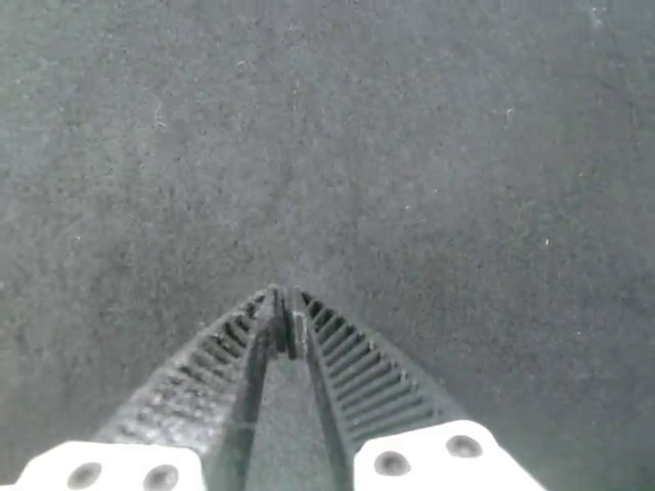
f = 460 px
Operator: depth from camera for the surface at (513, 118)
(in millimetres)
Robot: 171 mm
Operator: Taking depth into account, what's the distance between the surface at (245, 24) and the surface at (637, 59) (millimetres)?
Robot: 148 mm
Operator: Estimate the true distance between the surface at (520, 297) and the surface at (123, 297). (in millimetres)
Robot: 138 mm
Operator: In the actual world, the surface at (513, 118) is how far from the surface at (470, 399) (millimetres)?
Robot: 101 mm
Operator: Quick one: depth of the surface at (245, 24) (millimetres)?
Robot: 181 mm
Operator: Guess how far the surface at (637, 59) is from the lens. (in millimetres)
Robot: 172 mm
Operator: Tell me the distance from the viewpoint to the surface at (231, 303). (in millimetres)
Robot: 162 mm
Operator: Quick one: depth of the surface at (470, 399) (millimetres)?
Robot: 156 mm
